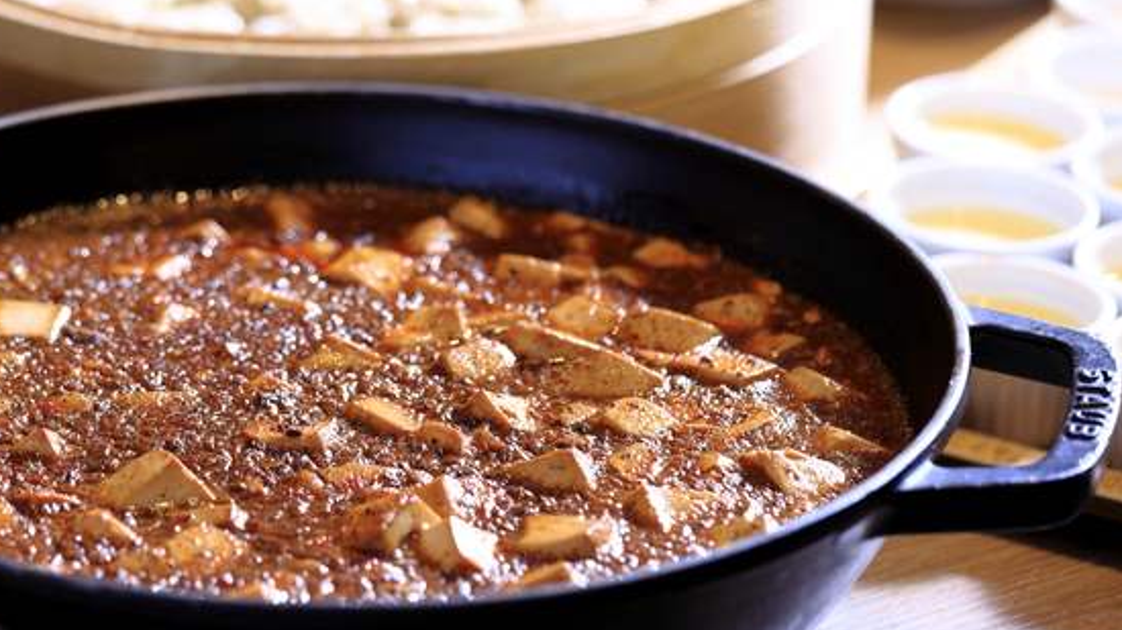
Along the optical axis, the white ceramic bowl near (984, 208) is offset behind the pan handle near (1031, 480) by 290 mm.
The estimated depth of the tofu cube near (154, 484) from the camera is 572 mm.
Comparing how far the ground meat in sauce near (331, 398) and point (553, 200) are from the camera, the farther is point (553, 200).
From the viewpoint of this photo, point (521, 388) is 624 mm away.
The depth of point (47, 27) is 797 mm.
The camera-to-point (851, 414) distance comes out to 614 mm.
